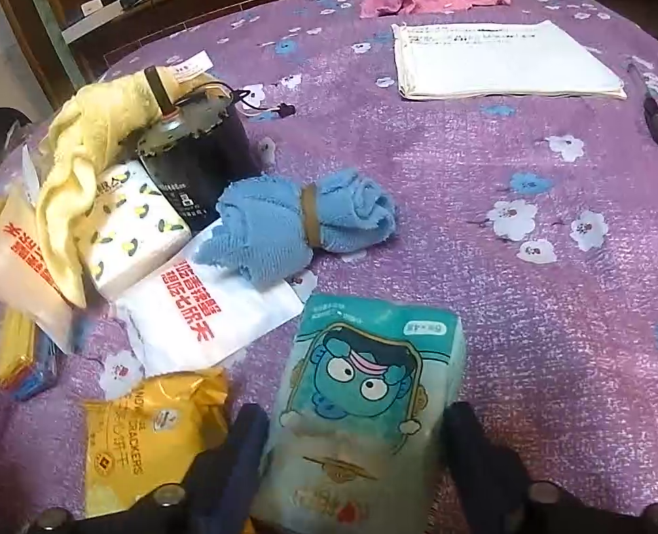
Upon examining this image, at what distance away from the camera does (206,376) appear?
0.424 feet

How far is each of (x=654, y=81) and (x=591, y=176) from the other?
0.19 metres

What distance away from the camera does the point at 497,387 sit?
12.0cm

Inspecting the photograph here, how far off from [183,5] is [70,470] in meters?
1.37

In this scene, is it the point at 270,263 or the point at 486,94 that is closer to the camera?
the point at 270,263

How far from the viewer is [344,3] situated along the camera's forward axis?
558mm

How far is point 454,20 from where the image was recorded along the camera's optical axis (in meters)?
0.40

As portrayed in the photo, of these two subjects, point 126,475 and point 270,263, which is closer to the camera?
point 126,475

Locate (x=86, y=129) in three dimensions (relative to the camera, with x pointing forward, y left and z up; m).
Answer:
(0.188, 0.130, 0.075)

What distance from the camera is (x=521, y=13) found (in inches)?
15.75

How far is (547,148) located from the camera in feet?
0.67

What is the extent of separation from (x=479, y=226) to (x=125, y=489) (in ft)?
0.55

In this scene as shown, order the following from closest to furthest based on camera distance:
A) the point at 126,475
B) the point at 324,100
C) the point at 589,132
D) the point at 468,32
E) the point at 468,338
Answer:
the point at 126,475, the point at 468,338, the point at 589,132, the point at 324,100, the point at 468,32

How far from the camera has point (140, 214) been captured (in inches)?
7.70

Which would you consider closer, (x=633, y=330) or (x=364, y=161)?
(x=633, y=330)

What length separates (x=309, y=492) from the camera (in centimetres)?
9.8

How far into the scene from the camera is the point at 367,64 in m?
0.34

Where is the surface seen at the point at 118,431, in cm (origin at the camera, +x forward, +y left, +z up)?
(11.1, 6.7, -5.0)

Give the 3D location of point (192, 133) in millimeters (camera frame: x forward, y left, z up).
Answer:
(189, 67, 66)

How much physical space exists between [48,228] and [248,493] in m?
0.17

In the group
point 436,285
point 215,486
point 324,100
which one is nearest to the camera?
point 215,486

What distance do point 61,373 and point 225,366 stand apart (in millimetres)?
98

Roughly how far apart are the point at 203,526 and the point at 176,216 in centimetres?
16.0
